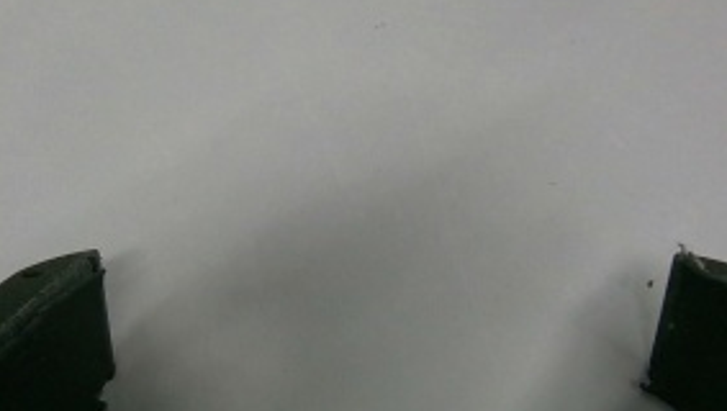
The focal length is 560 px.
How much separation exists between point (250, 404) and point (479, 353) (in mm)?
43

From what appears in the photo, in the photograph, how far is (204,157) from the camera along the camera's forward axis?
121mm

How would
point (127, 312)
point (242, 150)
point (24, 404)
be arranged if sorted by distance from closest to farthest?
point (24, 404) → point (127, 312) → point (242, 150)

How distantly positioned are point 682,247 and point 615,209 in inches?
0.57

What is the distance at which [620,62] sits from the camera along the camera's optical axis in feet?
0.454

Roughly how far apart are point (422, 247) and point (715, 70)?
0.282 feet

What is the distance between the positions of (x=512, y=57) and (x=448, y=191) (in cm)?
4.1

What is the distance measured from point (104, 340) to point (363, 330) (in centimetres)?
4.6

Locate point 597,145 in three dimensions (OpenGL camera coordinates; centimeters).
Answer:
(5.1, 1.3, -12.7)

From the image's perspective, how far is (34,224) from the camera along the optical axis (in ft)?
0.364

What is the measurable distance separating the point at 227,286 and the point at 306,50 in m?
0.062

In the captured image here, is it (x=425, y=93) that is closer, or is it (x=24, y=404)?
(x=24, y=404)

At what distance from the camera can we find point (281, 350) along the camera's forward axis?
0.335 feet

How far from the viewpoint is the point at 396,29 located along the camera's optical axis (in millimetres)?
140

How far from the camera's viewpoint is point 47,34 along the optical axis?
0.135 metres

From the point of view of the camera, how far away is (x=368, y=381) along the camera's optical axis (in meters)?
0.099

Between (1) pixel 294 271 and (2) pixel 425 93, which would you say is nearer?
(1) pixel 294 271

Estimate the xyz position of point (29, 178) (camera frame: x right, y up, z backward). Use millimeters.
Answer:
(-72, 6, -116)

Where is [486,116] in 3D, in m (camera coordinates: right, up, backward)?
(0.028, 0.020, -0.129)

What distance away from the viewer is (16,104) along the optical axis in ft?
0.411

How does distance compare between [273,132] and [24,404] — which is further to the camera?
[273,132]

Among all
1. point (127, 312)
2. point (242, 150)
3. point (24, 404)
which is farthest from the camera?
point (242, 150)

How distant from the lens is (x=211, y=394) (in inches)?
3.85
